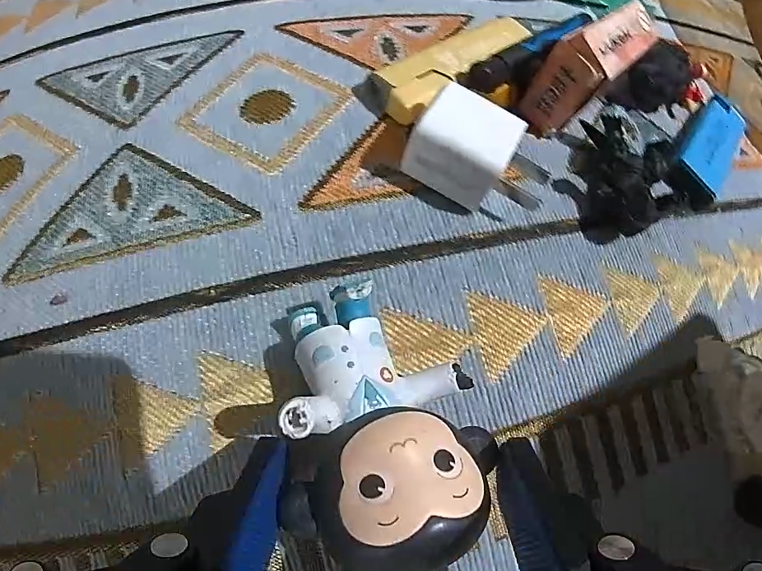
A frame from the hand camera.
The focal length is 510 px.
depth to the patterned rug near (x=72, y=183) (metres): 0.140
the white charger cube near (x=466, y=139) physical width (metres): 0.029
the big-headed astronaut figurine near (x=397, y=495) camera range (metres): 0.096
